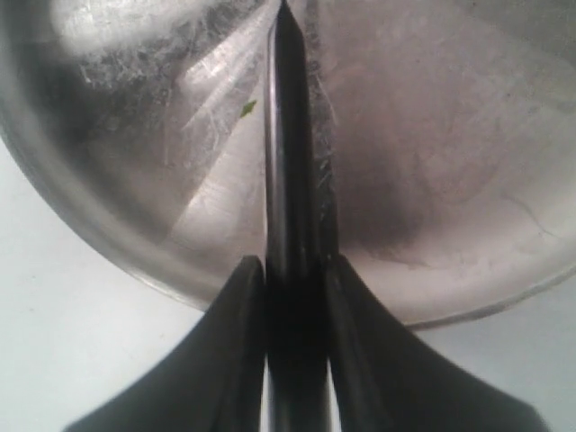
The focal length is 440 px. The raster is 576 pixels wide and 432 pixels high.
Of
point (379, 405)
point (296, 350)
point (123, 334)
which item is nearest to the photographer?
point (379, 405)

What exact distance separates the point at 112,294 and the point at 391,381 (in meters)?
0.145

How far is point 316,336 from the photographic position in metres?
0.083

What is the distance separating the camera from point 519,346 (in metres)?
0.145

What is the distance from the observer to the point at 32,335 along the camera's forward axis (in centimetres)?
18.9

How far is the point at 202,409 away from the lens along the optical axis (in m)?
0.062

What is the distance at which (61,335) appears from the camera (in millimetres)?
186

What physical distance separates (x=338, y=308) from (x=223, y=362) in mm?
27

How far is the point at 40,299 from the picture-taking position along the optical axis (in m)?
0.189

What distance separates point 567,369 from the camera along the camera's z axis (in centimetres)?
14.3

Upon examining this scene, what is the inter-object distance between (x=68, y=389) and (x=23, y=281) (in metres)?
0.049

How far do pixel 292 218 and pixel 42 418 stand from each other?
148 millimetres

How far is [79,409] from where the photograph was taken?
182 millimetres

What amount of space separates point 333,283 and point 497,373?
0.082 meters

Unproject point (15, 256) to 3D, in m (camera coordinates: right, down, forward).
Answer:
(-0.116, 0.026, 0.192)

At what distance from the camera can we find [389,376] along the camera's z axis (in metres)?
0.068

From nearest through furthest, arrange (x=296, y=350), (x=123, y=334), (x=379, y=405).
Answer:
1. (x=379, y=405)
2. (x=296, y=350)
3. (x=123, y=334)

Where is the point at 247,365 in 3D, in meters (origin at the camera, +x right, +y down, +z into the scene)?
(-0.007, 0.028, 0.074)

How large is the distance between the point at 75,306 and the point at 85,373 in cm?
2.8

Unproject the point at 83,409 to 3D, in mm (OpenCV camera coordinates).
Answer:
(-83, 87, 182)

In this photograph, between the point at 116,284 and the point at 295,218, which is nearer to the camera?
the point at 295,218

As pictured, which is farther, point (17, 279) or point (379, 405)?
point (17, 279)

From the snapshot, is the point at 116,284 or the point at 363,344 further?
the point at 116,284
